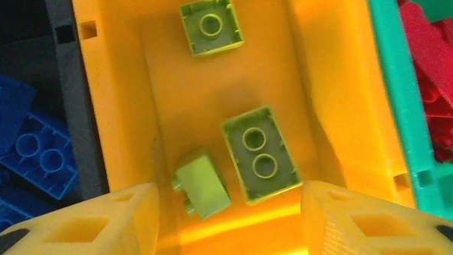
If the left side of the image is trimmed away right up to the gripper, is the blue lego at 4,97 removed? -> yes
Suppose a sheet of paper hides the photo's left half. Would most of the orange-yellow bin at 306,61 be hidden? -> no
